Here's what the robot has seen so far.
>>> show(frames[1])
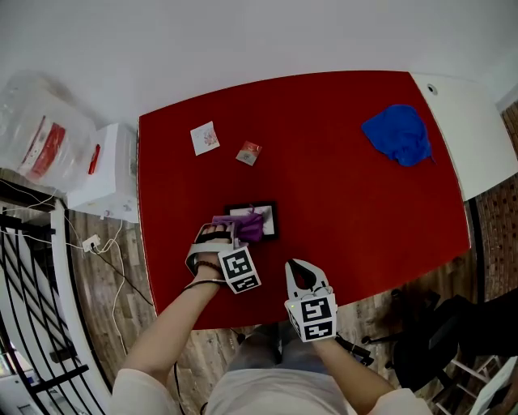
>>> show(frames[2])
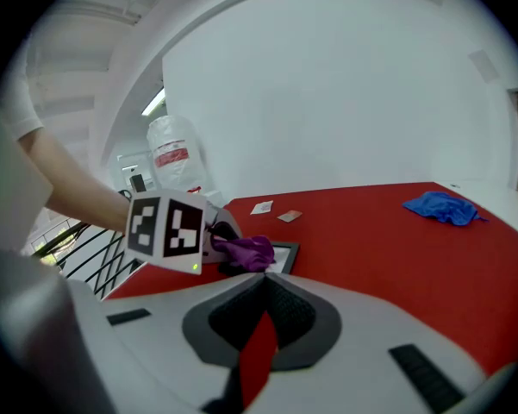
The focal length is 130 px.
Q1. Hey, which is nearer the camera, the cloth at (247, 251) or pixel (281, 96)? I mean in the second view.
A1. the cloth at (247, 251)

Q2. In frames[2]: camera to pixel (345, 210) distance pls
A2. 38 centimeters

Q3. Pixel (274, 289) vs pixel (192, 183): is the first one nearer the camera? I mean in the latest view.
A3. yes

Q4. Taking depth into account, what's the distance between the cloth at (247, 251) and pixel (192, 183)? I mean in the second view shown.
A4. 60 centimeters

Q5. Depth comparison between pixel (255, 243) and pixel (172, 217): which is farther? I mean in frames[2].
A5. pixel (255, 243)

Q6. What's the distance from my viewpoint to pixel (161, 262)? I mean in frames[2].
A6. 9 centimeters

